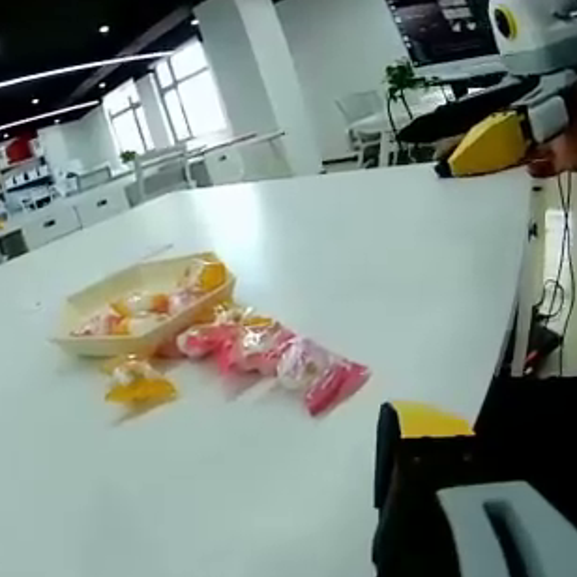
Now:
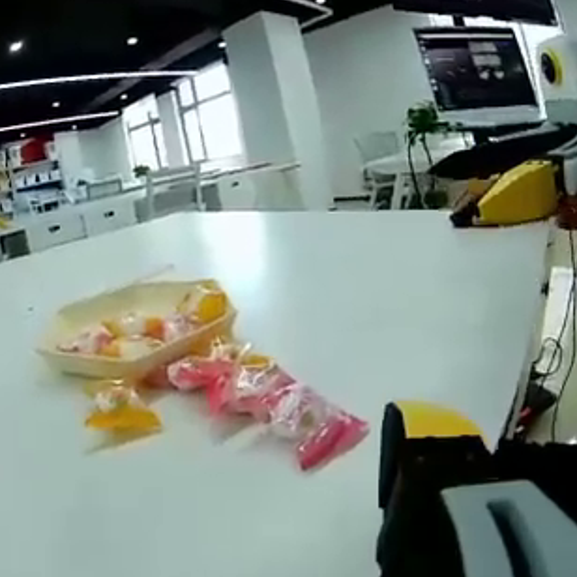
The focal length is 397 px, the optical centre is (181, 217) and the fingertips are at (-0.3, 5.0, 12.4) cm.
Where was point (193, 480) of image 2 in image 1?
[212, 437]
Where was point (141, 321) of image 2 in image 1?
[146, 299]
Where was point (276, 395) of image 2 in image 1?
[280, 350]
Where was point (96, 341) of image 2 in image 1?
[106, 323]
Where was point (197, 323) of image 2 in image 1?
[199, 293]
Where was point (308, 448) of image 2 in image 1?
[314, 395]
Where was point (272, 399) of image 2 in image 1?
[276, 354]
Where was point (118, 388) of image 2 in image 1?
[133, 363]
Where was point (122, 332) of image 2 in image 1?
[129, 311]
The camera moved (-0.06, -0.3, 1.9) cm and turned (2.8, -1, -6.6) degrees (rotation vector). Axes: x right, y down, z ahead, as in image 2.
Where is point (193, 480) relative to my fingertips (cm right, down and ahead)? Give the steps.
Match in image 1: (212, 437)
Lens distortion: too large to triangulate
Depth by eye ≈ 19.3 cm
Right of the camera ≈ 0.7 cm
Down from the camera ≈ 15.2 cm
From the fingertips = (right, down, depth) − fingertips = (0.7, 15.2, 19.3) − (-0.3, 5.0, 12.4) = (1.0, 10.2, 6.9) cm
If I closed now, would that point be between the fingertips? no
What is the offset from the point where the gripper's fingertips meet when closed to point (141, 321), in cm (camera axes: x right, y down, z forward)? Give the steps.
Match in image 1: (146, 299)
Lens distortion: small
Without the rotation = (146, 299) rotated by (-2.8, 1, 6.6) degrees = (142, 315)
Shift in y = 315 − 321 = -6 px, too small to triangulate
Depth by eye ≈ 38.4 cm
Right of the camera ≈ -4.0 cm
Down from the camera ≈ 10.3 cm
From the fingertips = (right, down, depth) − fingertips = (-4.0, 10.3, 38.4) − (-0.3, 5.0, 12.4) = (-3.7, 5.3, 26.0) cm
If I closed now, would that point be between the fingertips? no
